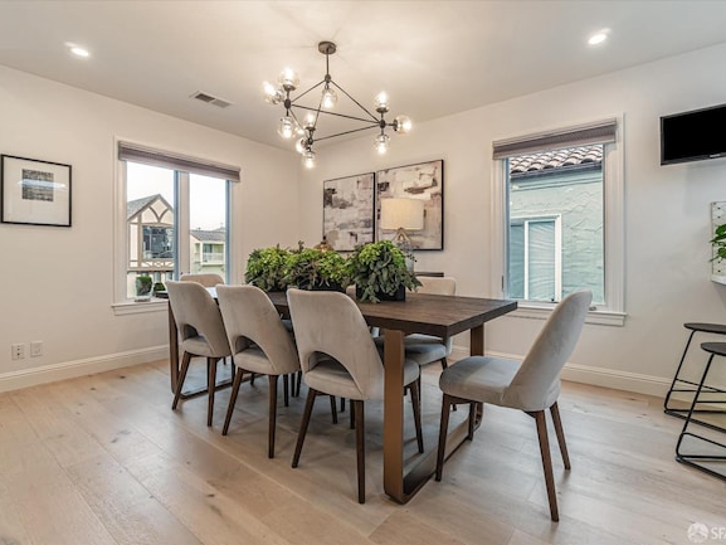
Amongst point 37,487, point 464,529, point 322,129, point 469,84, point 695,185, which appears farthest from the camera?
point 322,129

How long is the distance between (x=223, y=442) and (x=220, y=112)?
3191 millimetres

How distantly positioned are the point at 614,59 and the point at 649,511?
2.97m

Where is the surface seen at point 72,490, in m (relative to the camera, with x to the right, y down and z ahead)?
(-1.32, 0.99, 1.69)

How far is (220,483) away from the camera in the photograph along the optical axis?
1.73 m

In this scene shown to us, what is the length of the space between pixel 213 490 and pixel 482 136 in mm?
3549

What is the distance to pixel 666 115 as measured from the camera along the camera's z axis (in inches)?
107

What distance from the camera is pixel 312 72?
296 cm

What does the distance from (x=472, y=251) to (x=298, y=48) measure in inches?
92.3

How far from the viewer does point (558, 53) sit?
265 centimetres

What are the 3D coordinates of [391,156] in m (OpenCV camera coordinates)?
(0.34, -1.34, 4.23)

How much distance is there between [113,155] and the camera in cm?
351

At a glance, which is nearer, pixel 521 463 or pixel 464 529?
pixel 464 529

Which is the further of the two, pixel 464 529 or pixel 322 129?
pixel 322 129

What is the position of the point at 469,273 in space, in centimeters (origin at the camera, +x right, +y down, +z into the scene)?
(109, 1, 370)

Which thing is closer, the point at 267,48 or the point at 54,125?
the point at 267,48

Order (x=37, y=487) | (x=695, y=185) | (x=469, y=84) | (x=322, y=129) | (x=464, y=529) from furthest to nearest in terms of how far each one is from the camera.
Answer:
(x=322, y=129)
(x=469, y=84)
(x=695, y=185)
(x=37, y=487)
(x=464, y=529)

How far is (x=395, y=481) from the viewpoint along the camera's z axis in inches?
61.9

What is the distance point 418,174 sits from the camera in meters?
3.99

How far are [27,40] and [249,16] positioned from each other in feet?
5.39

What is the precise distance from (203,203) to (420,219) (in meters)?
2.55

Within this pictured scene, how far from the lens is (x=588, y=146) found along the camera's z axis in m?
3.08

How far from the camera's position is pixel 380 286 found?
6.67 ft
